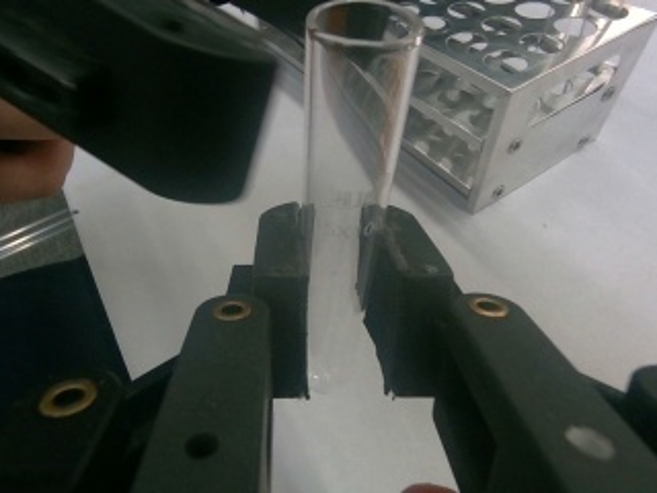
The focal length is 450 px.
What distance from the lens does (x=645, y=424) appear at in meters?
0.060

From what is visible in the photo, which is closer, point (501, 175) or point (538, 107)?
point (538, 107)

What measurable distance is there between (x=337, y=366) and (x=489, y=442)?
0.051m

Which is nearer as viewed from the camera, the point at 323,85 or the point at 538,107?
the point at 323,85

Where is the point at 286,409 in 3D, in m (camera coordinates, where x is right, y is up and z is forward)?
(-0.017, -0.067, 0.182)

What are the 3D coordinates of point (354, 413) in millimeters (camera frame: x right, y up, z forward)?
(10, -67, 180)

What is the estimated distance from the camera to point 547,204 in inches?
9.67

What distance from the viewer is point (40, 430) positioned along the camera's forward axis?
0.166ft

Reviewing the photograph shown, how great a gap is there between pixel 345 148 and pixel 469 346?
0.116ft

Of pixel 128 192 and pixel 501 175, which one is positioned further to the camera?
pixel 128 192

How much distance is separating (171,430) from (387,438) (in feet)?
0.463

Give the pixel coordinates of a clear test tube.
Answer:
(350, 175)

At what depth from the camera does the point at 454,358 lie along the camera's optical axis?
0.232 ft

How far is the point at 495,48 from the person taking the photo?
20.9 centimetres

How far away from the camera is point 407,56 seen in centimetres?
6.5

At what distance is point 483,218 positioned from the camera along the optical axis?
242 mm

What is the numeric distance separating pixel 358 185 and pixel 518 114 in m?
0.156

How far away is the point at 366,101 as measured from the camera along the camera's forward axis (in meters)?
0.067
